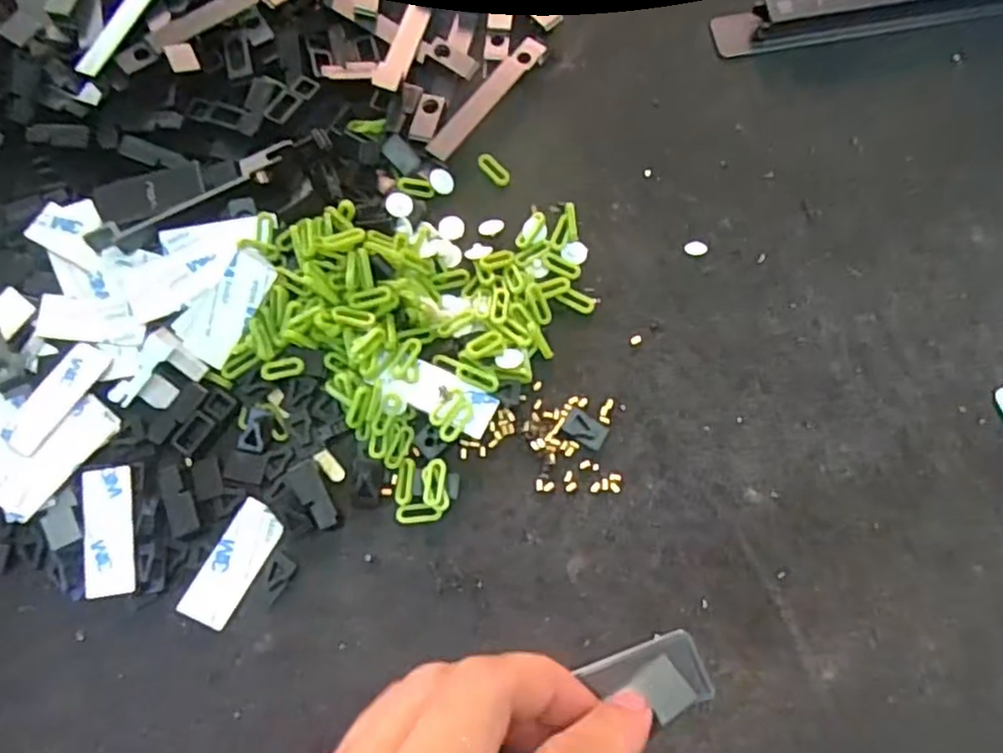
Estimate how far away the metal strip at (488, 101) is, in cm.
33.1
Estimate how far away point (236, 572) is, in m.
0.273
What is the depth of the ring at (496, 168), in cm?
32.5
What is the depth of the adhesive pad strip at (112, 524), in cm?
27.5
